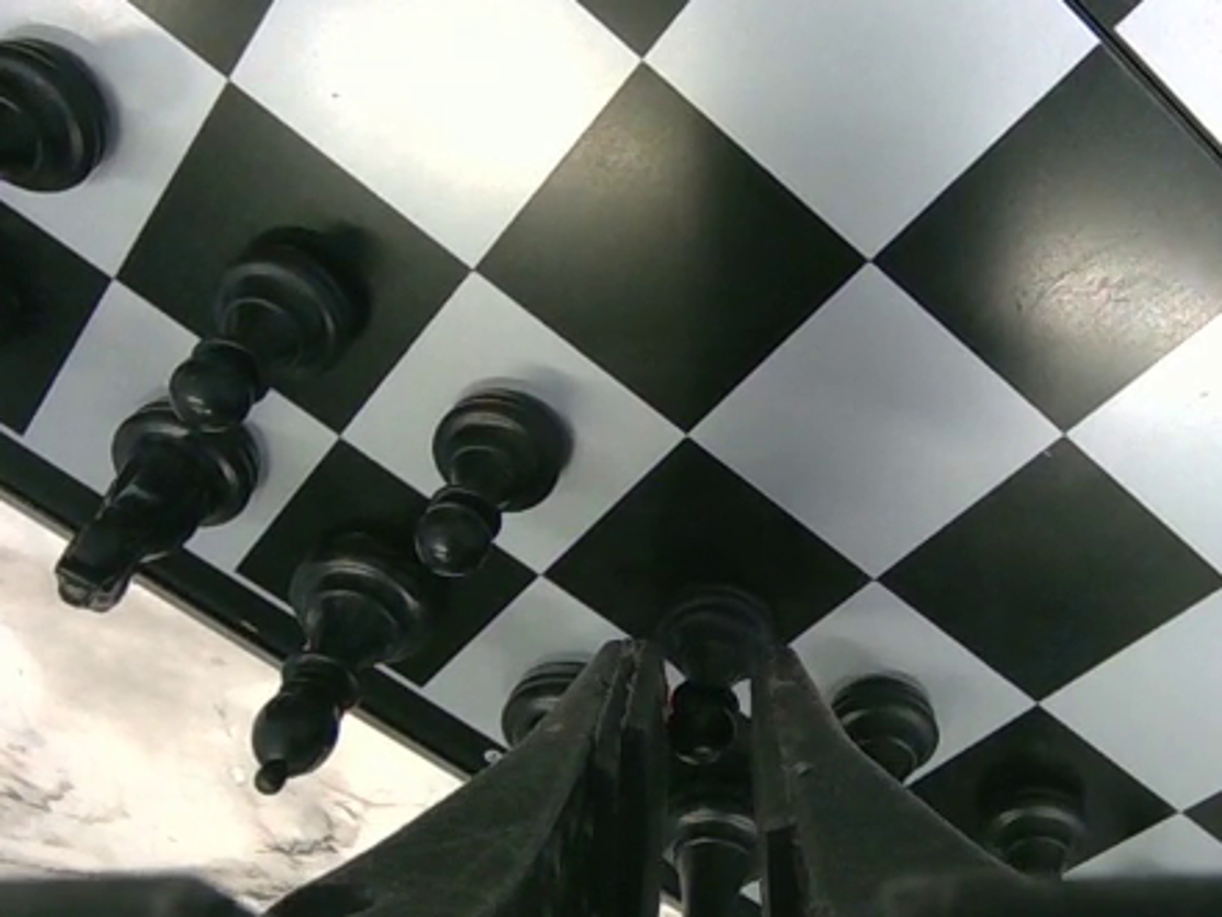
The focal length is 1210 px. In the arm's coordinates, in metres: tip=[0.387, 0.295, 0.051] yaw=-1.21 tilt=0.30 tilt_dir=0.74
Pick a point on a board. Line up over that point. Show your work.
Board: pixel (1179, 261)
Spot straight below the gripper: (721, 601)
Gap right in the image ≈ 0.050 m
Gap up in the image ≈ 0.050 m
Image right, in the arm's axes = (cos(yaw), sin(yaw)) = (cos(-1.21), sin(-1.21)) = (0.353, -0.936)
Image up, in the arm's axes = (-sin(yaw), cos(yaw)) = (0.936, 0.353)
Move = gap right × image right + gap up × image up = 0.050 × (0.353, -0.936) + 0.050 × (0.936, 0.353) = (0.064, -0.029) m
Goal = tip + move = (0.387, 0.295) + (0.064, -0.029) = (0.451, 0.266) m
Length of the move = √(0.064² + (-0.029)²) = 0.070 m
Lined up before the move (within 0.02 m)? 0.070 ≥ 0.02, so no
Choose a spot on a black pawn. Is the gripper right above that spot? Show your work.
Black pawn: pixel (29, 131)
Spot straight below the gripper: (721, 601)
Gap right in the image ≈ -0.069 m
Gap up in the image ≈ 0.063 m
Image right, in the arm's axes = (cos(yaw), sin(yaw)) = (cos(-1.21), sin(-1.21)) = (0.353, -0.936)
Image up, in the arm's axes = (-sin(yaw), cos(yaw)) = (0.936, 0.353)
Move = gap right × image right + gap up × image up = -0.069 × (0.353, -0.936) + 0.063 × (0.936, 0.353) = (0.035, 0.087) m
Goal = tip + move = (0.387, 0.295) + (0.035, 0.087) = (0.422, 0.382) m
Length of the move = √(0.035² + 0.087²) = 0.094 m
Lined up (within 0.02 m)? 0.094 ≥ 0.02, so no
